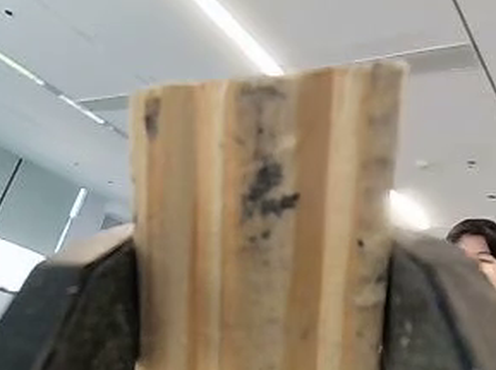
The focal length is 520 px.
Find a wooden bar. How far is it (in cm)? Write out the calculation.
Location: (260, 173)
Endpoints: (141, 310), (381, 310)
Size in the image = 381 - 141 = 240 px
Actual size ≈ 4.0 cm
Depth = focal length × actual size / size in the image = 520 × 4.0 / 240 = 8.7 cm
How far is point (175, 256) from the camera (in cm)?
8.5
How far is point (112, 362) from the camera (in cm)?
7.8
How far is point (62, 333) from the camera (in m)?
0.063
